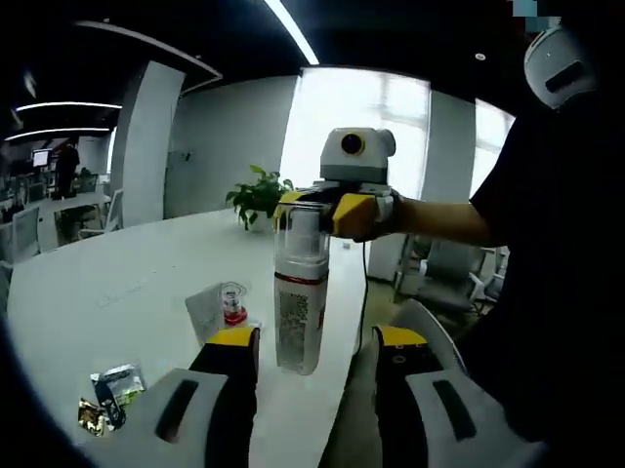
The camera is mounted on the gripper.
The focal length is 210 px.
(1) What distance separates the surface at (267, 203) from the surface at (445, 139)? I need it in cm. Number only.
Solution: 225.6
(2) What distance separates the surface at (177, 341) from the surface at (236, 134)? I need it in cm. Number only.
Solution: 307.7
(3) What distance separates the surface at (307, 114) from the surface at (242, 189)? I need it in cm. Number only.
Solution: 193.1
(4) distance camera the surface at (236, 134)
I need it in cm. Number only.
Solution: 268.2
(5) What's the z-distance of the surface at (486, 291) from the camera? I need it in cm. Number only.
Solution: 135.8
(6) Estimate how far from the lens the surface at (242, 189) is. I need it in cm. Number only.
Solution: 104.3
